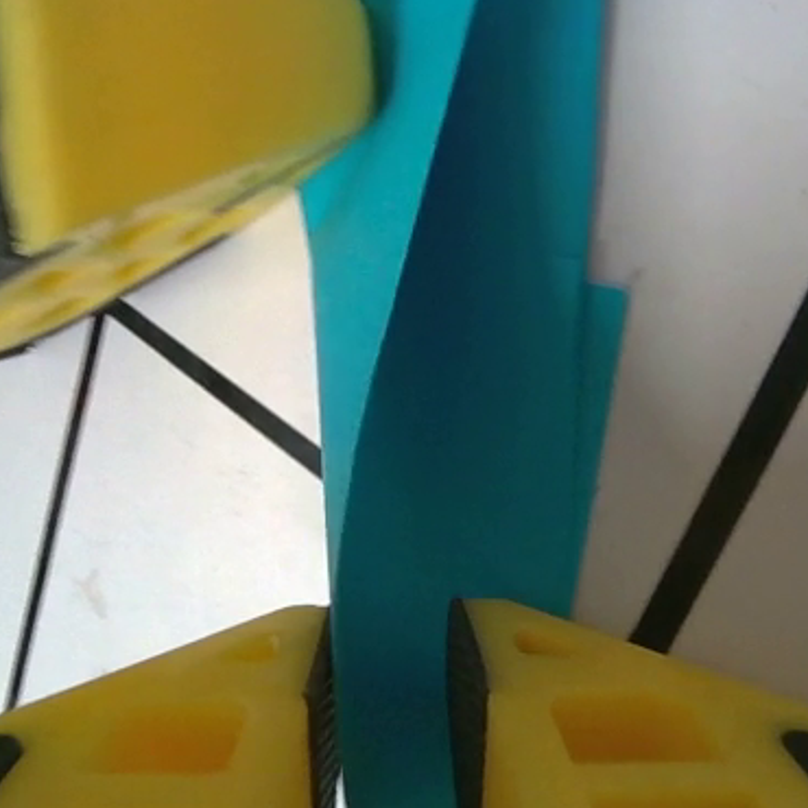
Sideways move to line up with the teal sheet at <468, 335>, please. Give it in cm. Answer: right: 0.8 cm
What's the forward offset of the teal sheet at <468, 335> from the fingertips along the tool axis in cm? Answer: 1.4 cm
